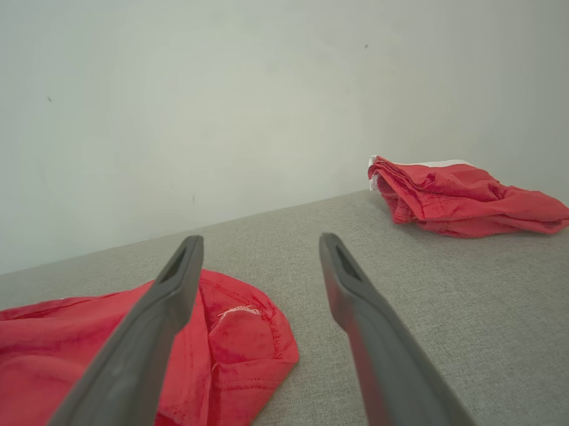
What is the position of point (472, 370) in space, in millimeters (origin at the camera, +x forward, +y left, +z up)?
(175, -118, -98)

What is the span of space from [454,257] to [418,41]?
44.4 cm

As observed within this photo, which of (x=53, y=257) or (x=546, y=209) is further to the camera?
(x=53, y=257)

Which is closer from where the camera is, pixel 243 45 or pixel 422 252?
pixel 422 252

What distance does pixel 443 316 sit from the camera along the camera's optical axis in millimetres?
214

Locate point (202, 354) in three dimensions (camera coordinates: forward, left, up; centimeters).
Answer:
(19.0, 5.7, -9.8)

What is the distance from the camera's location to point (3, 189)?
0.56 meters

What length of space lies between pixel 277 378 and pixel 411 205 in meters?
0.21

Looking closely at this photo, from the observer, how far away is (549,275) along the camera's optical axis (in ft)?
0.77

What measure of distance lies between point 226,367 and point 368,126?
52.2 cm

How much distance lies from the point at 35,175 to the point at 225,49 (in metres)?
0.45

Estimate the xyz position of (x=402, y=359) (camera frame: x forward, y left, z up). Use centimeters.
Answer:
(6.2, -2.6, -3.2)

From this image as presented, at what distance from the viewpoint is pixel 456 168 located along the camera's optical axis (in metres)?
0.37

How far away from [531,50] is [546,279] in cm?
54.4

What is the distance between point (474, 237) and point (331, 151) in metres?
0.35

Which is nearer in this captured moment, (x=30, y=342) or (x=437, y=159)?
(x=30, y=342)

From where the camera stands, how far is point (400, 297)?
0.24 meters

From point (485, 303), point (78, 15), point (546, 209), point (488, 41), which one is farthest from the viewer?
point (488, 41)

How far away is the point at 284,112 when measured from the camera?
558 mm

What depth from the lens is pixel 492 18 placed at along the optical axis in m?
0.53

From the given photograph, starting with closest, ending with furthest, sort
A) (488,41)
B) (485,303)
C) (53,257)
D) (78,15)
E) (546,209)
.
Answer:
(485,303) < (546,209) < (78,15) < (488,41) < (53,257)

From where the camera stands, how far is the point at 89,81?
19.99 inches

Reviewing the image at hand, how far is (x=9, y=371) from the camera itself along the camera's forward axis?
0.21 meters
